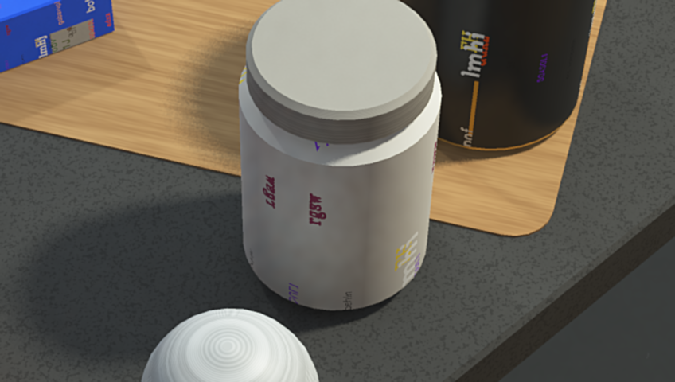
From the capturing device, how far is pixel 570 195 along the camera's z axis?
624 millimetres

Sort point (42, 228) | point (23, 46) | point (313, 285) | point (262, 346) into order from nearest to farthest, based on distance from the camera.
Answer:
point (262, 346) < point (313, 285) < point (42, 228) < point (23, 46)

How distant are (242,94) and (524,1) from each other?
0.11 meters

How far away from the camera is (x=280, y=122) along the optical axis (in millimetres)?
520

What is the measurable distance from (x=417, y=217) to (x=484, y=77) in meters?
0.07

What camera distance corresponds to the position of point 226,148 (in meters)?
0.63

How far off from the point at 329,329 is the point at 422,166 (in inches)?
2.91

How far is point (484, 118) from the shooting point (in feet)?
2.03

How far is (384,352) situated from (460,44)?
0.367 ft

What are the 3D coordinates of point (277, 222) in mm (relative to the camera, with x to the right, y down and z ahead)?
(-20, 10, 553)

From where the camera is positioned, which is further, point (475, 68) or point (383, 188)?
point (475, 68)

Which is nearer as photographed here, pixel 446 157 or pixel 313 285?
pixel 313 285

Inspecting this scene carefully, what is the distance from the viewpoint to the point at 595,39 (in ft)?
2.22

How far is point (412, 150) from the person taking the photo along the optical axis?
0.53m

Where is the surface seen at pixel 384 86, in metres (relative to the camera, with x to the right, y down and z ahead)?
(0.014, -0.032, 0.517)

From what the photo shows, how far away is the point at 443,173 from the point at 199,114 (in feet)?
0.32

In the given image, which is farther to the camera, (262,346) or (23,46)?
(23,46)

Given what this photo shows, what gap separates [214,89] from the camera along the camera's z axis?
65.4cm

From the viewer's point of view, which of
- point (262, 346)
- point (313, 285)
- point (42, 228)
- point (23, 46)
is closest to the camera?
point (262, 346)

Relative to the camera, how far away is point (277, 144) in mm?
526

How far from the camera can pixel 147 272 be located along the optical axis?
1.955 feet

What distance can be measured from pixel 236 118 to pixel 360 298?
0.11 metres

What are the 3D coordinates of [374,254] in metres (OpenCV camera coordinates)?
(0.012, 0.021, 0.559)
